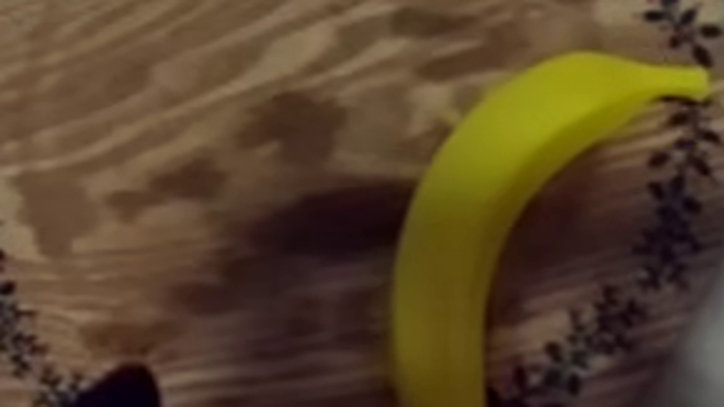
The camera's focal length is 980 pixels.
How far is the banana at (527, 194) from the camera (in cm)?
30.0
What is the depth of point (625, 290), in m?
0.305
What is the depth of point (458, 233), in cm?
28.2
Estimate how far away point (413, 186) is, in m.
0.320
